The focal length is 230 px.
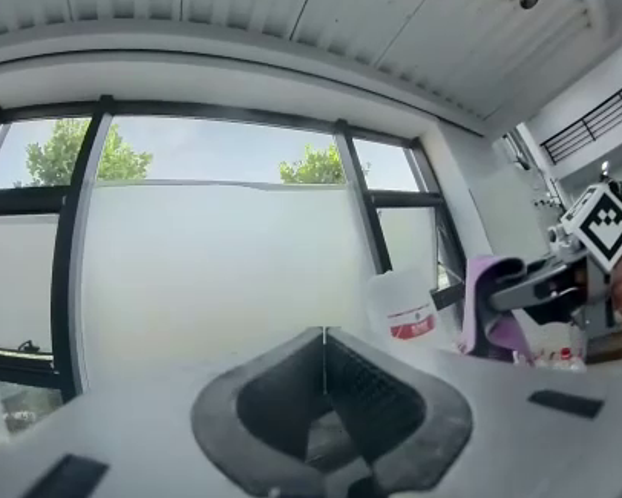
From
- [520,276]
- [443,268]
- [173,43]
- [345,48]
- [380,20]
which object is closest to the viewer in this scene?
[520,276]

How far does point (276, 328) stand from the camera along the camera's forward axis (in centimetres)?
120.1

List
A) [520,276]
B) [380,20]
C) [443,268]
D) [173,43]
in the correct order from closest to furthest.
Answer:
[520,276], [173,43], [380,20], [443,268]

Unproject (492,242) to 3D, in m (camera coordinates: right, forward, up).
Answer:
(1.460, 1.574, 0.003)

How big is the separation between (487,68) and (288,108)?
2.051m

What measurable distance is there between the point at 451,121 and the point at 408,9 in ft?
4.473

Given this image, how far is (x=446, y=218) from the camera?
1.875 metres

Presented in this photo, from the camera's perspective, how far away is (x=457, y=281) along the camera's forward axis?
6.048ft

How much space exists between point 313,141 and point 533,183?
1931mm

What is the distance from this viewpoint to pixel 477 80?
5.395ft

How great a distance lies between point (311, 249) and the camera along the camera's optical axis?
4.568 ft

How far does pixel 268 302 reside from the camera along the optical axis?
121.9 cm

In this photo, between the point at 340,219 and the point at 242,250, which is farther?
the point at 340,219

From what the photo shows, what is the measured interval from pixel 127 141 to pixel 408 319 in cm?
174.6

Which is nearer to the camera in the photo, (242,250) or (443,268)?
(242,250)

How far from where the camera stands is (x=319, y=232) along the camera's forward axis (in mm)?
1437

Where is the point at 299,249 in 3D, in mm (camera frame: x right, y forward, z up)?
(-68, 1361, -1)

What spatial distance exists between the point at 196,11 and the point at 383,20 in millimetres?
1249

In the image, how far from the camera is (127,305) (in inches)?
37.26

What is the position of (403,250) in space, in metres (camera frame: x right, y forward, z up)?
(0.719, 1.726, -0.024)

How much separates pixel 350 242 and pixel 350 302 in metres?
0.384

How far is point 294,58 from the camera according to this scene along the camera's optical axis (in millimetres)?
1162

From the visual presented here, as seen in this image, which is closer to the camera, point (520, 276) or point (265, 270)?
point (520, 276)
